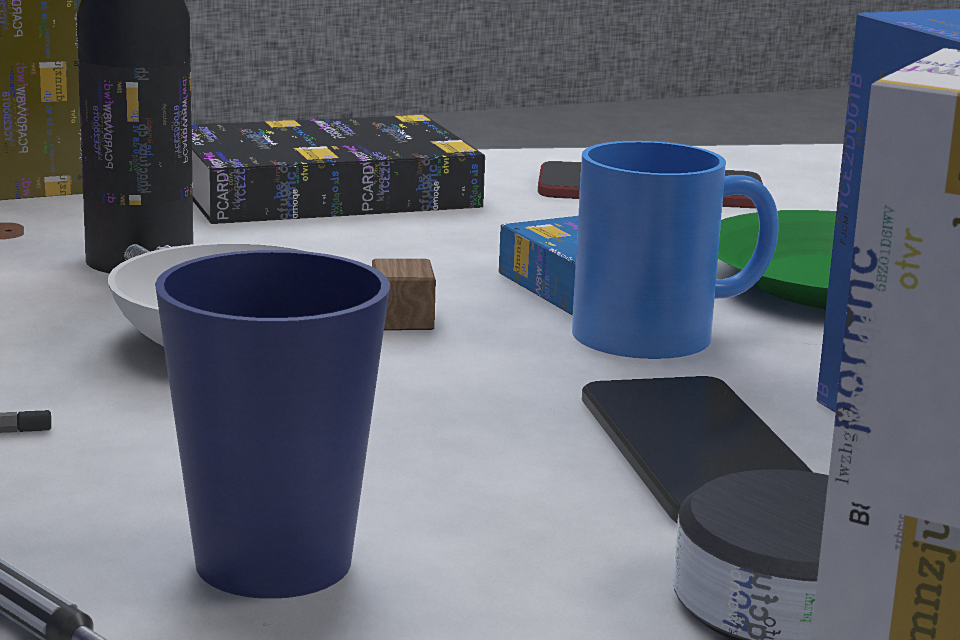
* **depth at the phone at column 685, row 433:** 75.9 centimetres
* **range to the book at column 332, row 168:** 108.6 centimetres
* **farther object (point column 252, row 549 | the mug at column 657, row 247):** The mug at column 657, row 247
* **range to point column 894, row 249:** 44.9 centimetres
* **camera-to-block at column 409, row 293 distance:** 89.0 centimetres
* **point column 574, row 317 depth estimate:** 89.5 centimetres
